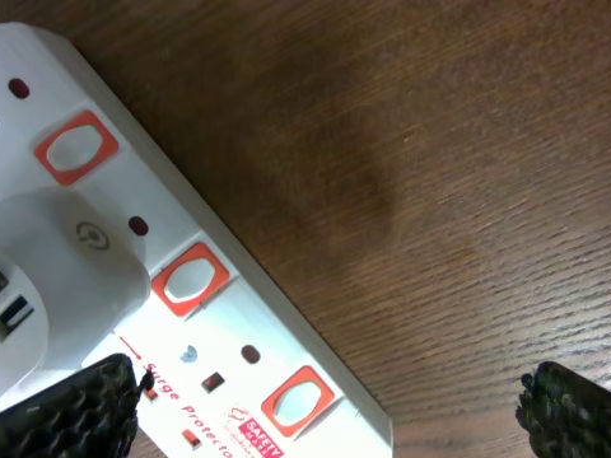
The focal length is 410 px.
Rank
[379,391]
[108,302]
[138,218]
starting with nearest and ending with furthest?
[108,302], [138,218], [379,391]

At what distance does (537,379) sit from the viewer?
8.9 cm

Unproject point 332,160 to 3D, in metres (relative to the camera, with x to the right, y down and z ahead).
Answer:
(0.010, -0.024, 0.144)

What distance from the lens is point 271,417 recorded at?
13.9 cm

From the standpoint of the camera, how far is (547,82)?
12.6 cm

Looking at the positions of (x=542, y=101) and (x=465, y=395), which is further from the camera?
(x=465, y=395)

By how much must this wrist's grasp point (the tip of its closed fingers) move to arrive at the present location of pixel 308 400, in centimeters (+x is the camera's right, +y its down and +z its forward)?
(-0.6, 2.3, 4.4)

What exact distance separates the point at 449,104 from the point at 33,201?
0.12m

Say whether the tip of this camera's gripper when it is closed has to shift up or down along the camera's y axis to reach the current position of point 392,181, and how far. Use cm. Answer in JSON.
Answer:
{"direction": "up", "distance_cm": 5.1}

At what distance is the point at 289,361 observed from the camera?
13.9 cm

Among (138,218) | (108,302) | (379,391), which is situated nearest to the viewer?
(108,302)

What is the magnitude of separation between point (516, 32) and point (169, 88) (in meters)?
0.12

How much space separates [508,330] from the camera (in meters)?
0.14

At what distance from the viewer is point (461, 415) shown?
15.4 centimetres

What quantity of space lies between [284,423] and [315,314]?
0.127 feet

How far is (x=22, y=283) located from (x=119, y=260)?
0.076 ft

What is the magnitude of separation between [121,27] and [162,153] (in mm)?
46

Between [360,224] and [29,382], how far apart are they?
0.11m

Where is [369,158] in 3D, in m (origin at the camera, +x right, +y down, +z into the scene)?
(0.022, -0.024, 0.142)

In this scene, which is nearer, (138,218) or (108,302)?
(108,302)

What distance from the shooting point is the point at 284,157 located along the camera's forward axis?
0.15 metres

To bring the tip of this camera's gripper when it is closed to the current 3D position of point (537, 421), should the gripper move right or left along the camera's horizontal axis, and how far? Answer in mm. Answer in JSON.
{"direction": "right", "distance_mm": 45}

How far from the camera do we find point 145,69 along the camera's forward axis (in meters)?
0.15

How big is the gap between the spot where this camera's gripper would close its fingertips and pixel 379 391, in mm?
73

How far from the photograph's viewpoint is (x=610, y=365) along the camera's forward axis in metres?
0.14

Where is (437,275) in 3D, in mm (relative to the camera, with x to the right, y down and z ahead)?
(47, 17, 145)
